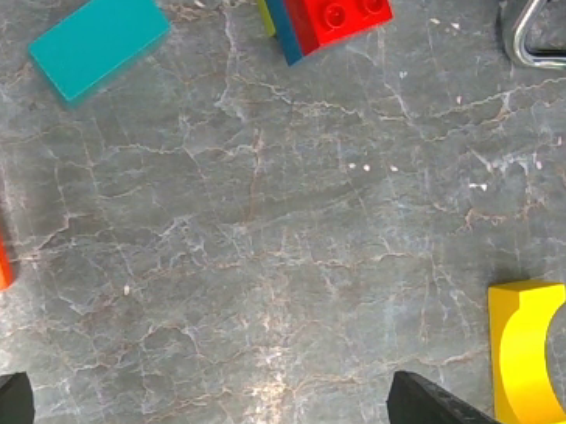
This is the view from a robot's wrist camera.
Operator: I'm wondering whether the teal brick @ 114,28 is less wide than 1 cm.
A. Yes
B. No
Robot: B.
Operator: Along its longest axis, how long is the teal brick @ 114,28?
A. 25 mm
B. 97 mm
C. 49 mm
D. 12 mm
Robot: C.
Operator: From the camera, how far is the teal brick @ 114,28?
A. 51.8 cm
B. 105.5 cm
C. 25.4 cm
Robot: C.
